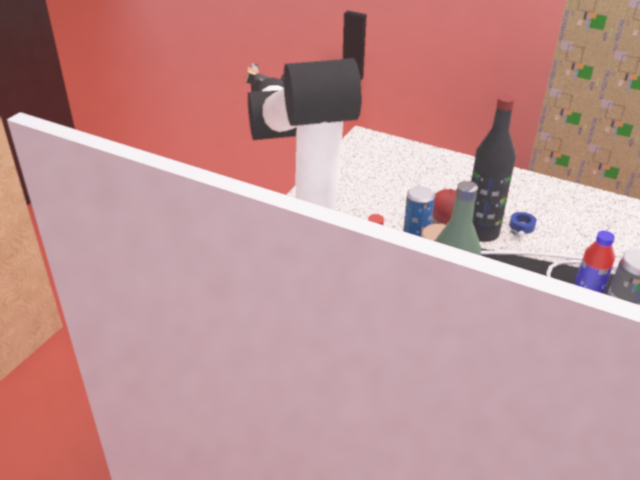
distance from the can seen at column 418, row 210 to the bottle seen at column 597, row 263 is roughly 0.33 m
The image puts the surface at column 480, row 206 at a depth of 1.39 m.
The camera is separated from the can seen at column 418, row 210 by 1.34 m.
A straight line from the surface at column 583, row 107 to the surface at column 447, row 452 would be 1.74 m long.
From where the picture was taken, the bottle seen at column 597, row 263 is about 1.24 m away.
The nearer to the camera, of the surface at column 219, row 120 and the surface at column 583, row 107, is the surface at column 583, row 107.
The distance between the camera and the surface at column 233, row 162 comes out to 2.97 m.
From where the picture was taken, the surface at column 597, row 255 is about 1.24 m away.
